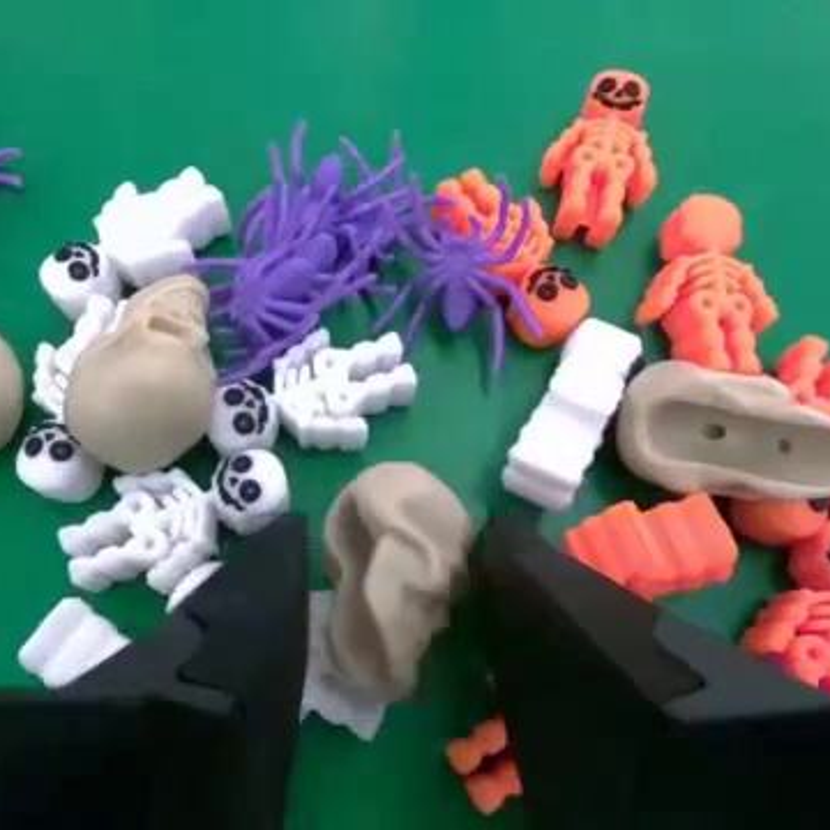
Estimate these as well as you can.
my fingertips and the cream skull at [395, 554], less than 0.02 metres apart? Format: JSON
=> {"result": true}
